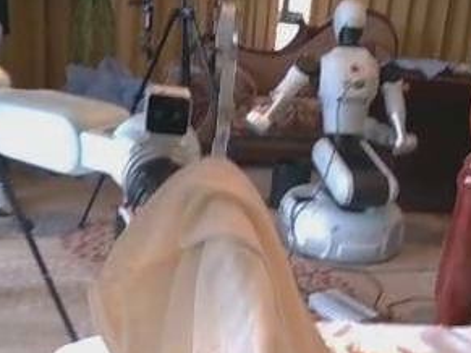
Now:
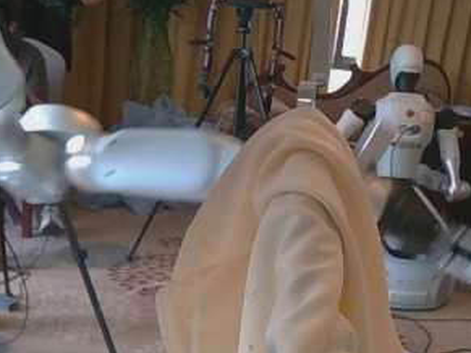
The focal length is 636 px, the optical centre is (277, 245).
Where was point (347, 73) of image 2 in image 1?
[294, 29]
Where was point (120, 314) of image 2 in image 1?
[73, 282]
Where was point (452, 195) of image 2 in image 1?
[398, 148]
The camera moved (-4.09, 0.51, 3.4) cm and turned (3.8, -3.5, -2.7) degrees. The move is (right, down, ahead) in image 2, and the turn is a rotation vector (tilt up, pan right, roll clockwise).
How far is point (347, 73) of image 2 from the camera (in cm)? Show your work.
Match in image 1: (294, 29)
Lens distortion: small
With the camera's turn undone = (294, 29) rotated by (-3.8, 3.5, 2.7) degrees = (341, 76)
Parallax in x = 341 − 347 = -6 px, too small to triangulate
Estimated depth ≈ 517.1 cm
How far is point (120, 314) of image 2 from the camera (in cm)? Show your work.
Match in image 1: (73, 282)
Lens distortion: small
With the camera's turn undone = (73, 282) rotated by (-3.8, 3.5, 2.7) degrees = (112, 315)
Parallax in x = 112 − 120 = -8 px, too small to triangulate
Estimated depth ≈ 242.9 cm
